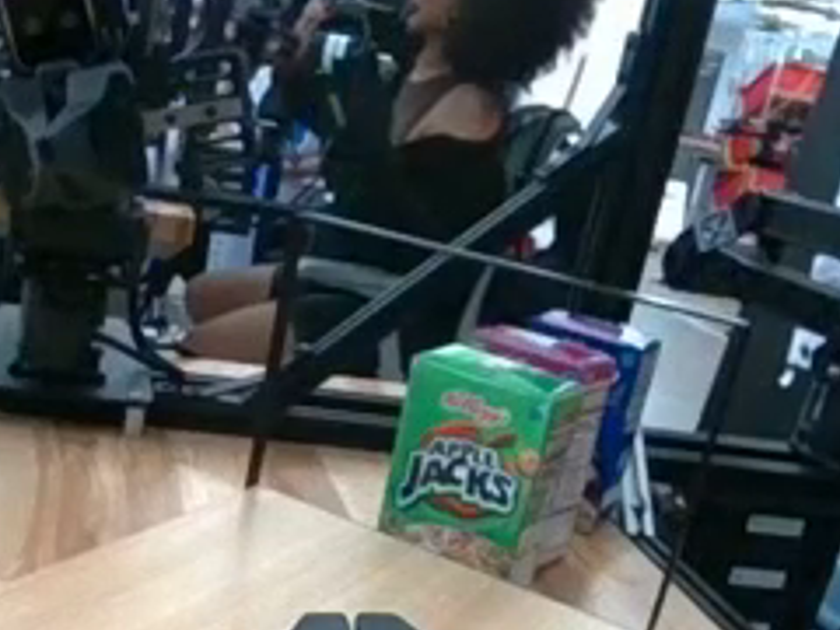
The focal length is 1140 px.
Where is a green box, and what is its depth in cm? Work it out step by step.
Pixel: (481, 442)
Opposite edges: (397, 438), (556, 482)
Size in pixels = sqrt((556 - 397)**2 + (482 - 438)**2) = 165 px
Actual size ~ 7.9 cm
Distance from the camera = focal length * actual size / size in pixels = 1140 * 7.9 / 165 = 54.6 cm
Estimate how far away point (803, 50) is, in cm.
386.0
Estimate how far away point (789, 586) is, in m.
0.88
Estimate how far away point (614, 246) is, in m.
0.77
